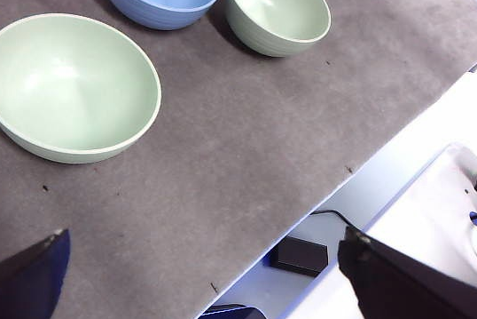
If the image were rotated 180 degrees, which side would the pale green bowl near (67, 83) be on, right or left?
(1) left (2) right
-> 2
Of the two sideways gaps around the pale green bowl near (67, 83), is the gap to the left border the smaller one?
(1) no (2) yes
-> 2
